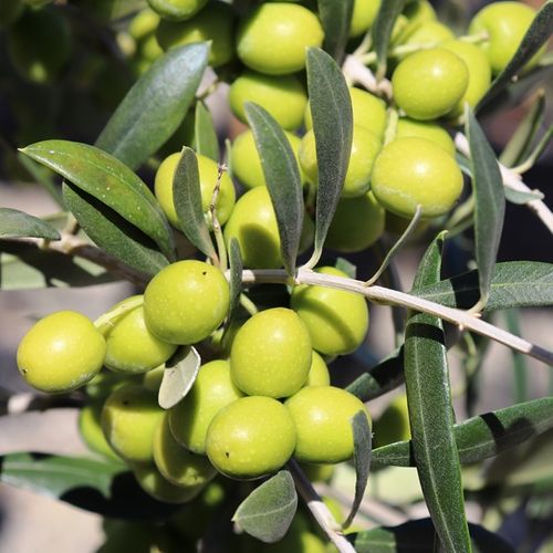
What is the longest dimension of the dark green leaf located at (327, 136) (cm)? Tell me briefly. Around 4.9 cm, longest side.
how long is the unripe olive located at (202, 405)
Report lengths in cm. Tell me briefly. Maybe 2.3 cm.
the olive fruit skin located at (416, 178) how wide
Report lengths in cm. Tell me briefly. Approximately 1.9 cm.
